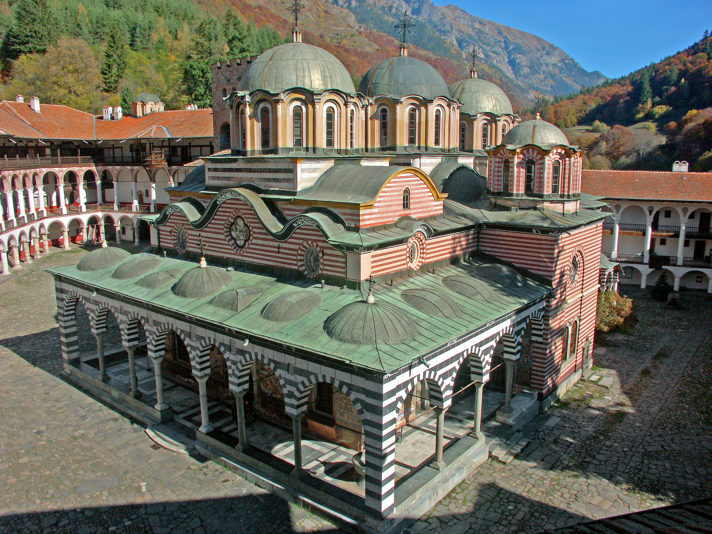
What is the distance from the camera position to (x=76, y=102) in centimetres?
5391

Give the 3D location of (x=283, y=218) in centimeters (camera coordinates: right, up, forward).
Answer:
(-216, 143, 1639)

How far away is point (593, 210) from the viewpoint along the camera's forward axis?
2025 cm

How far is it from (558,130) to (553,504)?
11.9 m

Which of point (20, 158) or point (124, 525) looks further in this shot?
point (20, 158)

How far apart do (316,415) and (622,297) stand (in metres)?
17.9

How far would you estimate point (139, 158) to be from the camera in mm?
42938

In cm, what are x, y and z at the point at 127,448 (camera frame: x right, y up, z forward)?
(-614, -487, 1479)

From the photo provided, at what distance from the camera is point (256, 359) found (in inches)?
511

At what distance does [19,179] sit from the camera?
36875 mm

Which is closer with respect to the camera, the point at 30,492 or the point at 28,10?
the point at 30,492

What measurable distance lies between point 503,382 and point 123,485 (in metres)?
11.5

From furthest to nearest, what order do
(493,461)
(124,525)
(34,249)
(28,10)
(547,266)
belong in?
(28,10) > (34,249) > (547,266) > (493,461) > (124,525)

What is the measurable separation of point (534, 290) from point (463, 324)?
13.2 ft

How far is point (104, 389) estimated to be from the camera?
1783 cm

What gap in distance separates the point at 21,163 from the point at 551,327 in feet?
120

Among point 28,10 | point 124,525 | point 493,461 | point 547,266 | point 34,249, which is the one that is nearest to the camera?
point 124,525

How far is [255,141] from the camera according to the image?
17.8 metres

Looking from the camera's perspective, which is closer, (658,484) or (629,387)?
(658,484)

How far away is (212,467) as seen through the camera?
13914mm

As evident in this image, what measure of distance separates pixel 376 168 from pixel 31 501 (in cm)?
1193

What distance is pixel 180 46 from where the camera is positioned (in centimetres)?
6681

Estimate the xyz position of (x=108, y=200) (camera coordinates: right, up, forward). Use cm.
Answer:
(-2035, 545, 4528)
